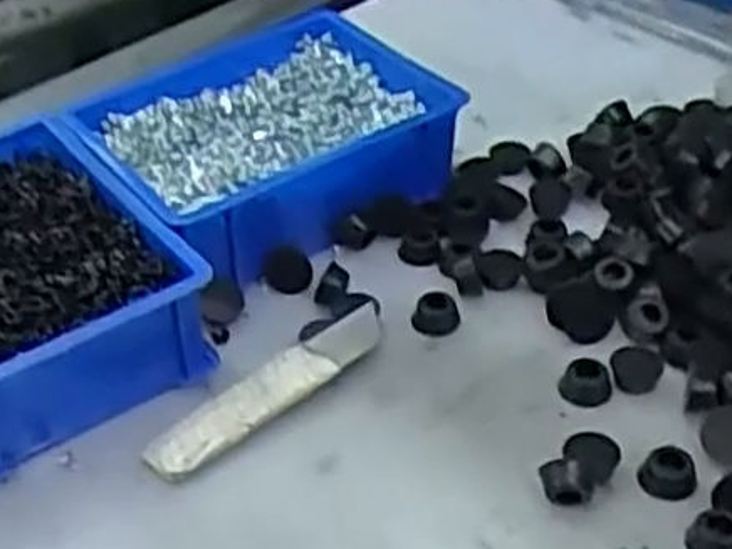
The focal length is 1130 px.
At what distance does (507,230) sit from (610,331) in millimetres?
100

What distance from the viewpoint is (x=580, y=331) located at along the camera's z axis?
0.589m

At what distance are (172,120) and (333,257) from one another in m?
0.132

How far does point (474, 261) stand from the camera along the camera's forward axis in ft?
2.022

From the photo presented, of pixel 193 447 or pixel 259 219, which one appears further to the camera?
pixel 259 219

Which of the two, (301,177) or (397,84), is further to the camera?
(397,84)

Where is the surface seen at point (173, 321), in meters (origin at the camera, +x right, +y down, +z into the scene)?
(-0.092, 0.022, 0.534)

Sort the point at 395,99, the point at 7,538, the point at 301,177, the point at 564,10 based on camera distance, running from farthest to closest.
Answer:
the point at 564,10 → the point at 395,99 → the point at 301,177 → the point at 7,538

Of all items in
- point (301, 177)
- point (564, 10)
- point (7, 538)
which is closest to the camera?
point (7, 538)

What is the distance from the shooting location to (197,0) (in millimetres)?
992

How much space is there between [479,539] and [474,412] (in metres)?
0.077

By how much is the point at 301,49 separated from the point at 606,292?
9.94 inches

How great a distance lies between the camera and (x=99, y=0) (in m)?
0.941

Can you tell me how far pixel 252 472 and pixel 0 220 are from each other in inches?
7.90

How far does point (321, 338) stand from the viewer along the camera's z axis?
56.8cm

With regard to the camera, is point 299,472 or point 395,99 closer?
point 299,472

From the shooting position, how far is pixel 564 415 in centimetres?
54.7

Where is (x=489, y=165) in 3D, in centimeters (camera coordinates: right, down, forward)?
(7.4, -6.6, 70.3)

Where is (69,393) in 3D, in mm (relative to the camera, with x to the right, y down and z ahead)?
(-146, 58, 546)

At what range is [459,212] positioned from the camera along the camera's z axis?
64.2 centimetres

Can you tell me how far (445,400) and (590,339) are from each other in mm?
84

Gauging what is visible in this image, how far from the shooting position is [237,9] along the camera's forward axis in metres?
0.950

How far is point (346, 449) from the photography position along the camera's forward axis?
0.532m
